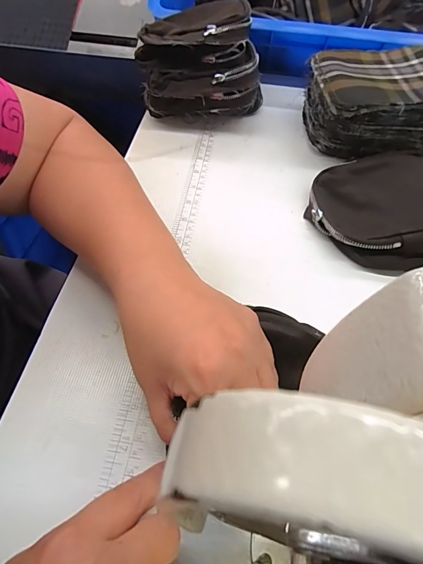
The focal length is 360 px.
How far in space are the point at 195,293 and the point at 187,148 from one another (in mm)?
255

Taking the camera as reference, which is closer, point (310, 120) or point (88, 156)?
point (88, 156)

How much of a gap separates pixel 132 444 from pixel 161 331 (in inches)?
3.51

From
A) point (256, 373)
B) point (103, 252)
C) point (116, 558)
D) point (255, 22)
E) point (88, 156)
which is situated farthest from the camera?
point (255, 22)

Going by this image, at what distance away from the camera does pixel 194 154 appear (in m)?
0.427

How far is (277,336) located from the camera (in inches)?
10.52

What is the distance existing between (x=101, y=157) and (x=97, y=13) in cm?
59.1

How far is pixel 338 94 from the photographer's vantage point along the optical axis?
37.1 cm

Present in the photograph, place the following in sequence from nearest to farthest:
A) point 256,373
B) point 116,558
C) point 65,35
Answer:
point 116,558, point 256,373, point 65,35

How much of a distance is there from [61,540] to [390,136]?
1.478ft

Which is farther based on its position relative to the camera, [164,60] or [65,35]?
[65,35]

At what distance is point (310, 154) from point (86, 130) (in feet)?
0.860

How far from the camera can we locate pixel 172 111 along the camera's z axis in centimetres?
43.6

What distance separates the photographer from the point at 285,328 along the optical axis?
0.271 meters

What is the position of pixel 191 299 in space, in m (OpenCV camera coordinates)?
(-0.012, 0.010, 0.235)

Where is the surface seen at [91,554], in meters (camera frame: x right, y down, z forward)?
(-0.052, 0.116, 0.173)

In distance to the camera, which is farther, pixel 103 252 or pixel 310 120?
pixel 310 120

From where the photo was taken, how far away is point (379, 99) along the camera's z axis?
36.5 cm

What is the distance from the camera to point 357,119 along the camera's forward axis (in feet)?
1.250

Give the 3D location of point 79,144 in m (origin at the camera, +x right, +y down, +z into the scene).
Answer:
(-0.121, -0.128, 0.325)

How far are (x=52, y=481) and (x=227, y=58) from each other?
1.473 feet

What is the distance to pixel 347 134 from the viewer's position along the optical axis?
401 millimetres

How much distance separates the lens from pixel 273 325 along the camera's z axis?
0.896 ft
